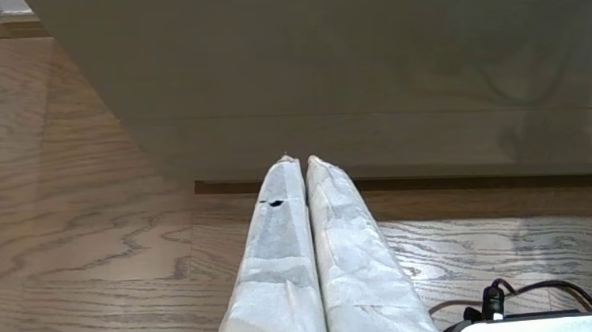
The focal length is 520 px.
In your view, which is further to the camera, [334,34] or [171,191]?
[171,191]

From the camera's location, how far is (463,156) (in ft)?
2.569

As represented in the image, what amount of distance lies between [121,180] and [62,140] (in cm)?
15.1

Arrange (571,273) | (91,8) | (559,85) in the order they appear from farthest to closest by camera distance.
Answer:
(571,273) → (559,85) → (91,8)

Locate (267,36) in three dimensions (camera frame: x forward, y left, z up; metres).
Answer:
(0.461, 0.026, 0.112)

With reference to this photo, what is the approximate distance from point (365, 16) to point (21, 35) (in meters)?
0.895

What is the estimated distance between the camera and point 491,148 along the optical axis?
753 millimetres

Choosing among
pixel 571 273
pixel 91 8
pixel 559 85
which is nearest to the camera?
pixel 91 8

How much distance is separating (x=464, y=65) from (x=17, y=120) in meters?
0.860

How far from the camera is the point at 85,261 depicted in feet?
2.975

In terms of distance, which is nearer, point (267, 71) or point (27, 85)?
point (267, 71)

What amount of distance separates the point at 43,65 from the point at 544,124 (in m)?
0.915

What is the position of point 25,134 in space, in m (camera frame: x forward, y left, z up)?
(0.988, 0.532, 0.061)

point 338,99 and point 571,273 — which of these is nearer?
point 338,99

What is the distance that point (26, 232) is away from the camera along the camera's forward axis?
923mm

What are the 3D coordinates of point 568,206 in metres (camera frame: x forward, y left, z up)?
(0.950, -0.482, -0.075)

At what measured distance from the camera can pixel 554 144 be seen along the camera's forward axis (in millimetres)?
738

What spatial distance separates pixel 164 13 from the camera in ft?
1.381

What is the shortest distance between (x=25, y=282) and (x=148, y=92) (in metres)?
0.553

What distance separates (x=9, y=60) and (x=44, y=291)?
49.0 cm

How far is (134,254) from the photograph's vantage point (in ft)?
2.988

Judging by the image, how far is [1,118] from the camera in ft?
3.276

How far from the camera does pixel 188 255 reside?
35.82 inches
